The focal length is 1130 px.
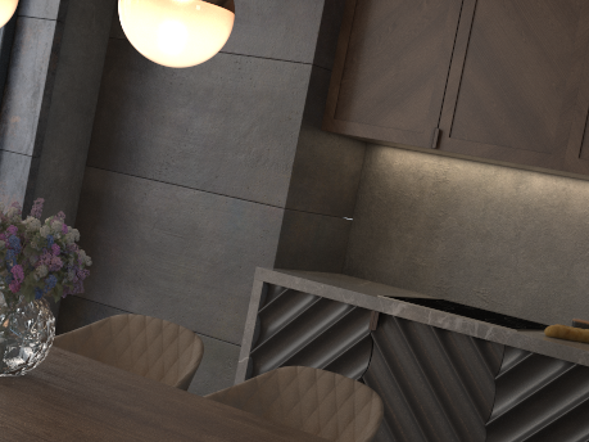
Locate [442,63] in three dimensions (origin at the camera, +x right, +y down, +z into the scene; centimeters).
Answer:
(58, -62, 448)

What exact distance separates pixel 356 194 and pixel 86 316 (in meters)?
1.37

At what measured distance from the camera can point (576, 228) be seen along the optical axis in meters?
4.43

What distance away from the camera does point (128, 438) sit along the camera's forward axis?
227 cm

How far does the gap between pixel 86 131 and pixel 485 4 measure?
2026mm

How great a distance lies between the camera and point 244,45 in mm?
4924

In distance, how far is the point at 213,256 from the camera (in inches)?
194

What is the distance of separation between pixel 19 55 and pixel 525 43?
2.31m

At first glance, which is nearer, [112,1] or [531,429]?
[531,429]

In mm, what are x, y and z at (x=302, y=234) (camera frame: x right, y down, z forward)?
(35, 58, 4836)

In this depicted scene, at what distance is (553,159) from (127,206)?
2045 mm

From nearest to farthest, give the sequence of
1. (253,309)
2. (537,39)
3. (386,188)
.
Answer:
(537,39) < (253,309) < (386,188)

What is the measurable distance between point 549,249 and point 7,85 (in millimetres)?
2540

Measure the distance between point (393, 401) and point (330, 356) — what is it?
0.33 m

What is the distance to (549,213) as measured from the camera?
14.8 feet

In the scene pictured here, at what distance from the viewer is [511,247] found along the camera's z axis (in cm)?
460

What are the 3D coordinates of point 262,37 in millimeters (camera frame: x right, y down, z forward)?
(-130, -770, 4868)

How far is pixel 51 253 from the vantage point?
2615 mm

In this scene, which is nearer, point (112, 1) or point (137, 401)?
point (137, 401)

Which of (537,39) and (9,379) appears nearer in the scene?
(9,379)

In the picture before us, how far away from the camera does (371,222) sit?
16.5 ft

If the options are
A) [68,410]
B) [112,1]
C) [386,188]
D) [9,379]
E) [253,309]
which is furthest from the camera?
[112,1]

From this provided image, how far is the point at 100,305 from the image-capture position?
209 inches
